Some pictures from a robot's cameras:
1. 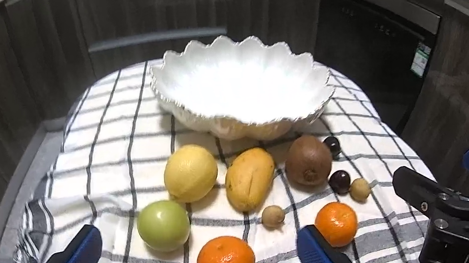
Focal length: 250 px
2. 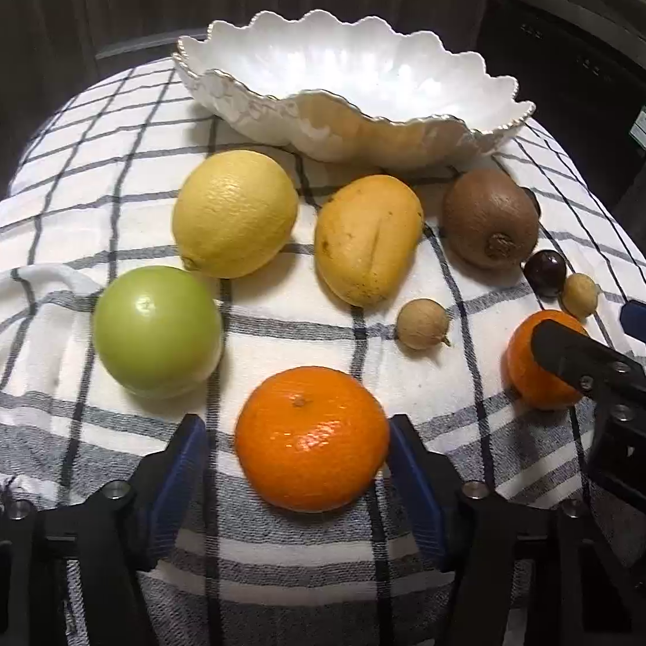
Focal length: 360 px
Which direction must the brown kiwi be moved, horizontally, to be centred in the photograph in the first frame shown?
left
